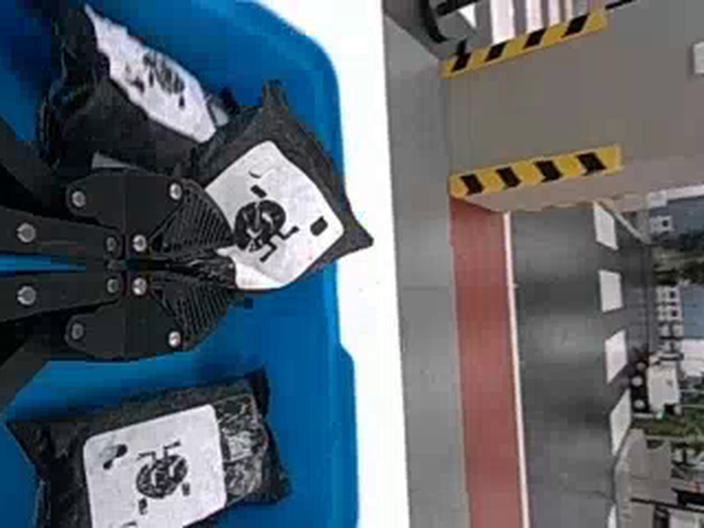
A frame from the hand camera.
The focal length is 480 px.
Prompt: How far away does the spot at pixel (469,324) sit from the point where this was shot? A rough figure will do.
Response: 264 centimetres

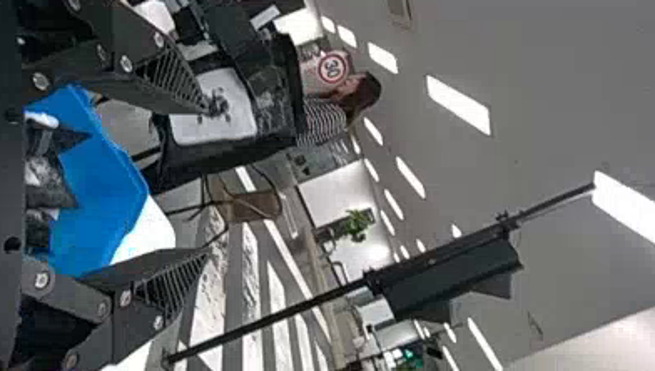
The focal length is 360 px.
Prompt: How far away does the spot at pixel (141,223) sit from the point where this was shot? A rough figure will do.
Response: 68 centimetres

